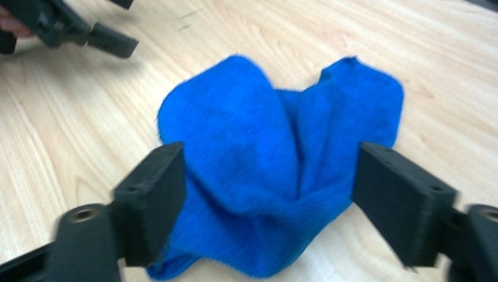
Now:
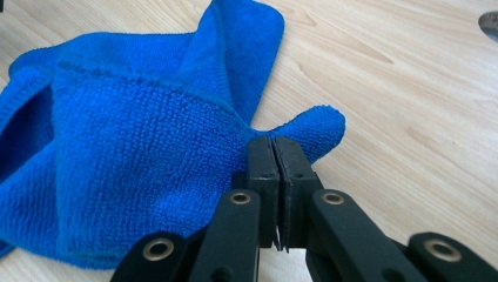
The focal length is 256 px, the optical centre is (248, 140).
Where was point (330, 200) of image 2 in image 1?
on the gripper
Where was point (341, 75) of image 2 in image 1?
[465, 152]
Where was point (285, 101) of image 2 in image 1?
hidden
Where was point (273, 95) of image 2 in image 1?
hidden
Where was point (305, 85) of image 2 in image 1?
[431, 158]
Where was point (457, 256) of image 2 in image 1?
on the gripper
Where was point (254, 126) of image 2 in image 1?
hidden
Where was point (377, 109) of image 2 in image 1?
out of view
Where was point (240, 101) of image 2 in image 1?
hidden
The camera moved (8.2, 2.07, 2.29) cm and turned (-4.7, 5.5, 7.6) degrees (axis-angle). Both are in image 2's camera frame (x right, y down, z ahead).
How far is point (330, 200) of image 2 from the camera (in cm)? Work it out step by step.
In image 1: it moves with the camera, so can't triangulate
Estimated depth ≈ 6.8 cm
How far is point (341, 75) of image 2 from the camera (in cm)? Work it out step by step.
In image 1: (465, 152)
Lens distortion: small
With the camera's turn undone = (465, 152) rotated by (4.7, -5.5, -7.6) degrees = (425, 106)
Disparity in x = 425 − 341 = 84 px
Pixels from centre = 425 − 248 = 177 px
Depth = (focal length × move right − pixels from centre × move ahead) ÷ disparity = (256 × 8.2 − 177 × 2.29) ÷ 84 = (2099.2 − 405.33) ÷ 84 = 1693.87 ÷ 84 = 20.2 cm
